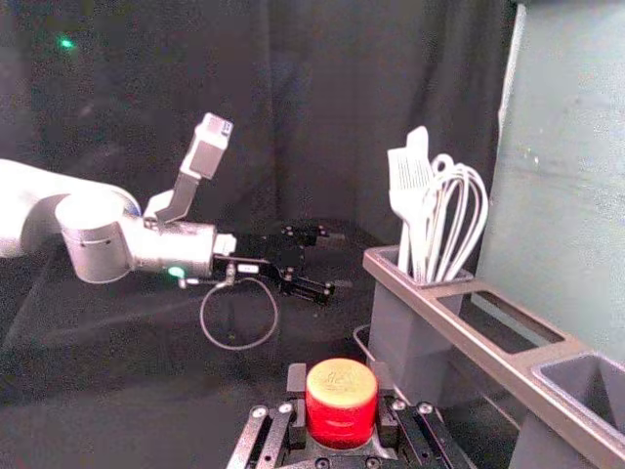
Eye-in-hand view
Is it the case that the spot at pixel (20, 401) is closer to the camera than the spot at pixel (429, 387)? Answer yes or no. no
Distance of the spot at pixel (393, 373) relative to the round red screw cap at (341, 403) in inches? Number only. 8
How far from the camera would you say the round red screw cap at (341, 403) is in inches? Number only. 5
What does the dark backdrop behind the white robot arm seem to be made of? Black fabric
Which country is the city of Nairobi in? Nairobi is in Kenya.
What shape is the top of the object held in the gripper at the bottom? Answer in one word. Round
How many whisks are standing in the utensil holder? One whisk
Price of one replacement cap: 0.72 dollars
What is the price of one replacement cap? One replacement cap costs 0.72 dollars.
Estimate how far from the lens the spot at pixel (393, 373) is. Answer in inches. Number only. 12
